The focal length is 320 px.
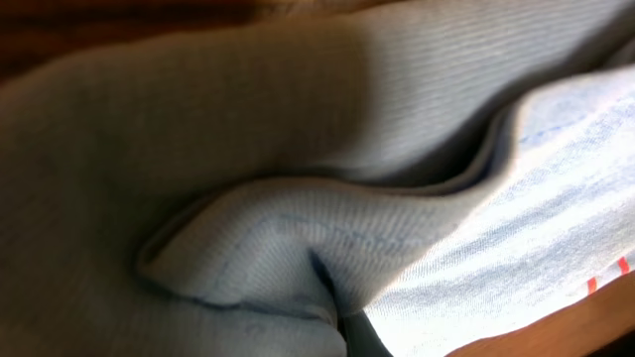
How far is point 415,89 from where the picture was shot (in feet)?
0.239

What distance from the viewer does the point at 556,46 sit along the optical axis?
8.2 centimetres

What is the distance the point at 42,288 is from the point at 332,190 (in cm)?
6.1

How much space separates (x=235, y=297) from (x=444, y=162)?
65 mm

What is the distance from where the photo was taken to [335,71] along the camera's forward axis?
0.214ft

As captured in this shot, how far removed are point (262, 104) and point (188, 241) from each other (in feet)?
0.109

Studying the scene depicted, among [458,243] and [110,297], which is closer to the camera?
[110,297]

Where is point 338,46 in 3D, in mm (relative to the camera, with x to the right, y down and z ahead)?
(4, -26, 63)

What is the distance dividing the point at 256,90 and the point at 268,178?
2.0cm

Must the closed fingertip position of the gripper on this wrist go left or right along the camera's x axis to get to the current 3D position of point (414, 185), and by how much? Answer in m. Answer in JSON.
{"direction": "right", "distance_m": 0.028}

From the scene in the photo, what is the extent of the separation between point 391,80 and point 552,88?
0.170ft

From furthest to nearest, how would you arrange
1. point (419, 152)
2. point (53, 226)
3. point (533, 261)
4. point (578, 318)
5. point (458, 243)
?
point (578, 318) → point (533, 261) → point (458, 243) → point (419, 152) → point (53, 226)

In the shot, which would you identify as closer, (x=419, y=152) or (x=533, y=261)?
(x=419, y=152)

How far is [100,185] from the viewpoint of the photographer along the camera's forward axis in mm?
62

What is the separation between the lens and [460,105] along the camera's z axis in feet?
0.264

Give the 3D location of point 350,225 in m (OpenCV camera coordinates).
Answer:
(0.008, 0.011, 0.077)

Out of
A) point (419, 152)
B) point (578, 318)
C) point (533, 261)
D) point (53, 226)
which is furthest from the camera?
point (578, 318)

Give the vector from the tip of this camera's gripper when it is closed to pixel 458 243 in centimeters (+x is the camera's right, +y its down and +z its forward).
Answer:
(5.1, -1.1, 1.9)

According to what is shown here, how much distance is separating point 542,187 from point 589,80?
39 millimetres

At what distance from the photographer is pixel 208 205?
0.228ft

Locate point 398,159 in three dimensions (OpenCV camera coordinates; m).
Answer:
(0.020, -0.005, 0.082)

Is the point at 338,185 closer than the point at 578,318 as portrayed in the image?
Yes

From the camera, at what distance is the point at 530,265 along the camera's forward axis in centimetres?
14.3

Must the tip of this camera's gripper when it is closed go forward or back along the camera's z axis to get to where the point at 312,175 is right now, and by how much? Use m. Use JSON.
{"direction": "back", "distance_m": 0.018}

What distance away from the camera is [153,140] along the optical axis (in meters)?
0.060

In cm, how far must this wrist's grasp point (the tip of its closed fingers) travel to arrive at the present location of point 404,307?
4.8

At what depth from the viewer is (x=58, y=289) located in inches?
2.47
